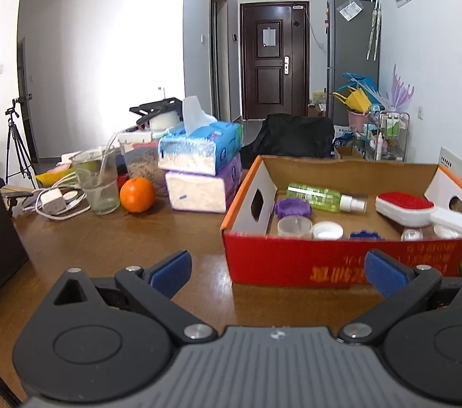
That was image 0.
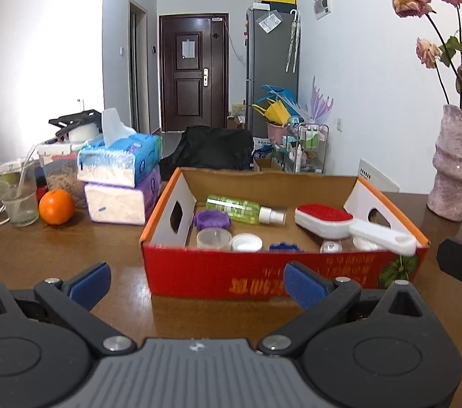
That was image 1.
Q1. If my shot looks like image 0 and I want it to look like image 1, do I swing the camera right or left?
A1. Right.

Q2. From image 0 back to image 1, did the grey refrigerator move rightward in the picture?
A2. No.

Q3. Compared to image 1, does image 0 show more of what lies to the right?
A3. No.

